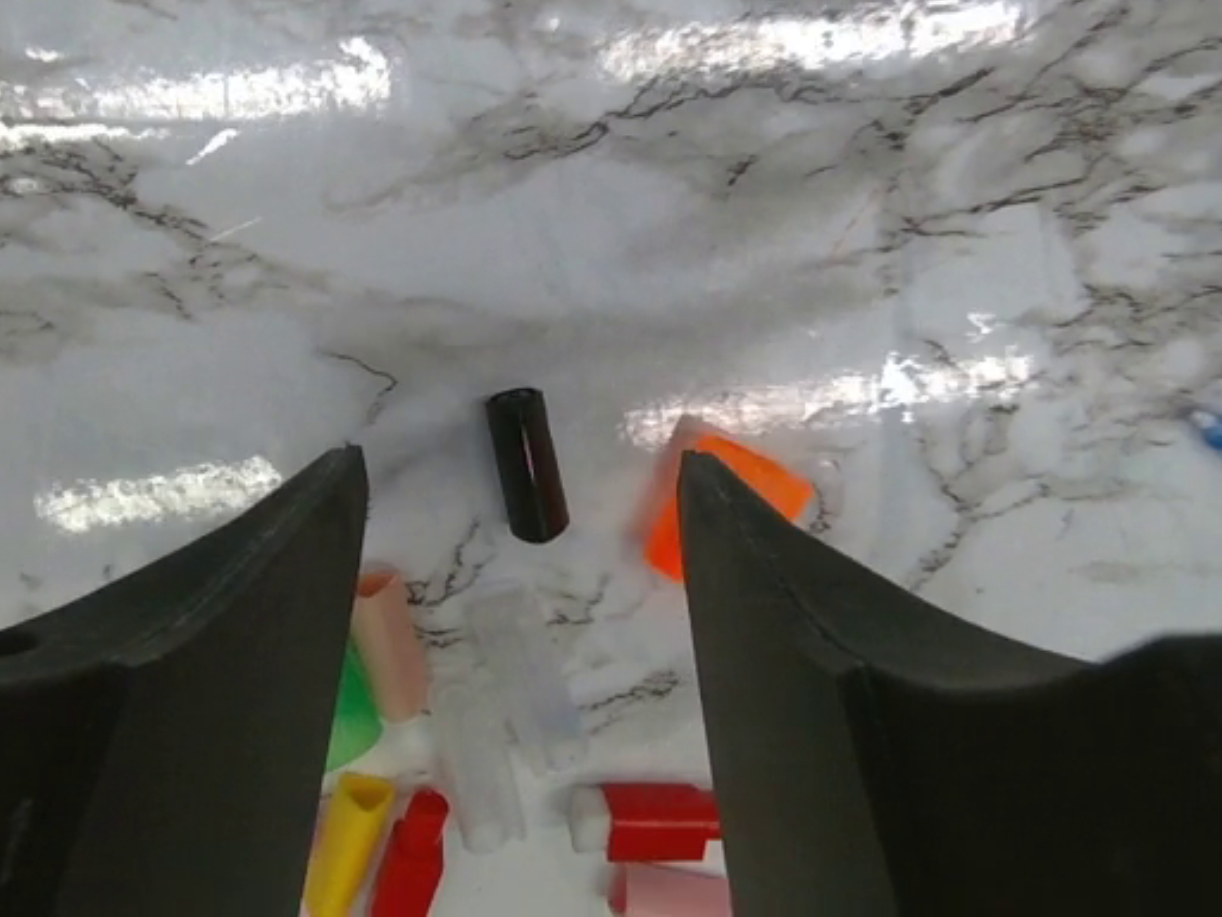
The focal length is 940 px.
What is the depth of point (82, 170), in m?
0.17
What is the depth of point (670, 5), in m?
0.18
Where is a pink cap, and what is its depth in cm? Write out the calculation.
Pixel: (384, 637)
Edge pixels: (368, 570), (407, 718)
Span in pixels = √((407 - 368)² + (718 - 570)²) = 153 px
True span ≈ 3.3 cm
Distance from the camera = focal length · true span / span in pixels = 940 · 3.3 / 153 = 20.3 cm
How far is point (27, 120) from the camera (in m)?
0.17
